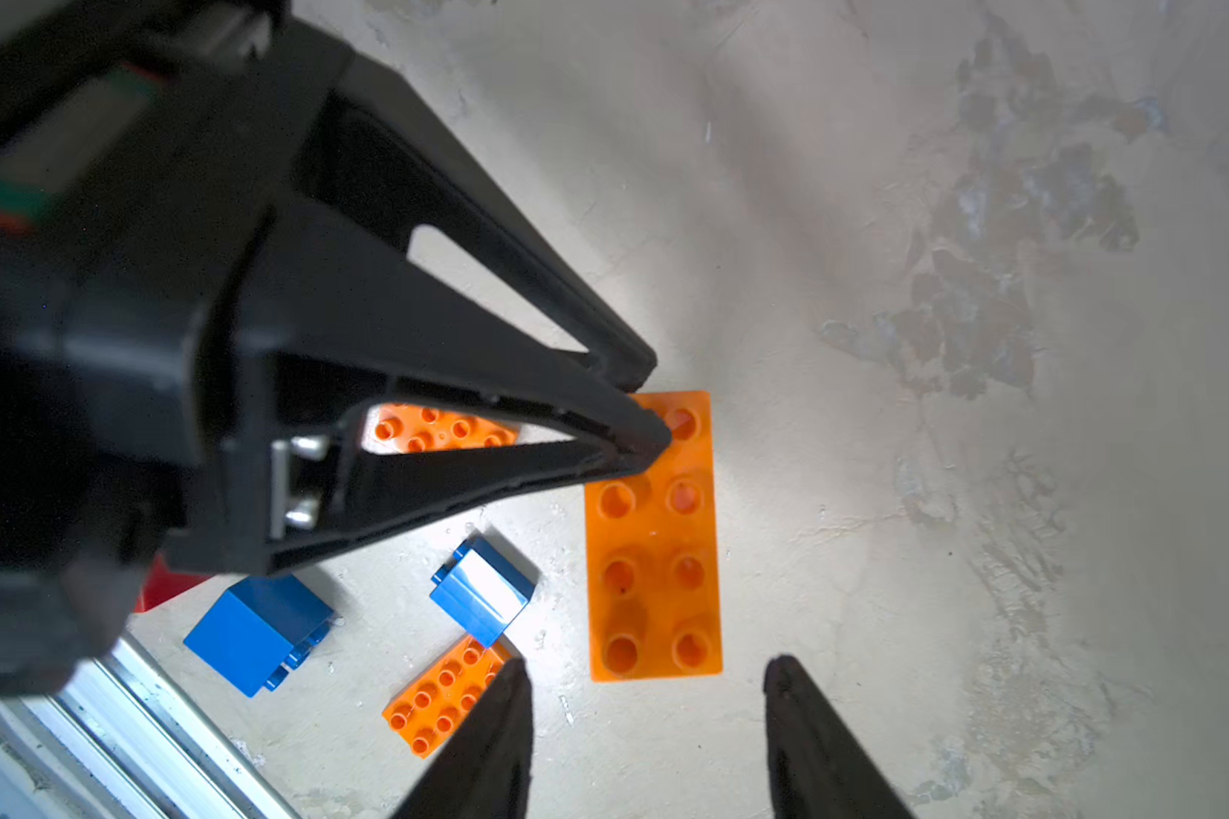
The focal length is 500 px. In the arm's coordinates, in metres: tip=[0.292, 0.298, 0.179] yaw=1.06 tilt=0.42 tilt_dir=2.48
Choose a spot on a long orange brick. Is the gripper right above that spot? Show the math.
Long orange brick: pixel (654, 538)
Spot straight below the gripper: (644, 610)
Offset right in the picture ≈ 0.002 m
Offset up in the picture ≈ 0.016 m
Picture right, in the arm's axes = (cos(yaw), sin(yaw)) = (cos(1.06), sin(1.06)) = (0.489, 0.872)
Picture up, in the arm's axes = (-sin(yaw), cos(yaw)) = (-0.872, 0.489)
Move = offset right × picture right + offset up × picture up = 0.002 × (0.489, 0.872) + 0.016 × (-0.872, 0.489) = (-0.013, 0.010) m
Target = tip + move = (0.292, 0.298) + (-0.013, 0.010) = (0.279, 0.308) m
Length of the move = √((-0.013)² + 0.010²) = 0.016 m
Lined up (within 0.02 m)? 0.016 < 0.02, so yes
